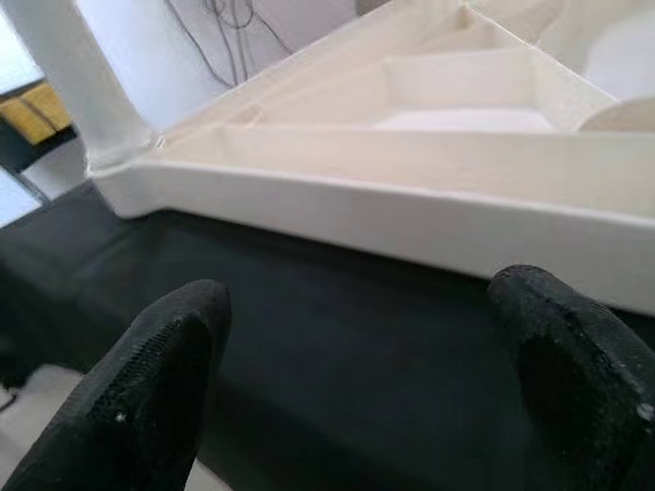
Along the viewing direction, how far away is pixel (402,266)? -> Around 17.9 centimeters.
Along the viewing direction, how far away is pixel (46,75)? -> Around 25.8 centimeters.
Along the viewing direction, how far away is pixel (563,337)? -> Around 7.0 centimeters.
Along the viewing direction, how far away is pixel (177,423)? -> Around 7.0 centimeters.
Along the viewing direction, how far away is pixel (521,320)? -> Around 8.4 centimeters.
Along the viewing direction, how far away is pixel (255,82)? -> Around 33.7 centimeters.
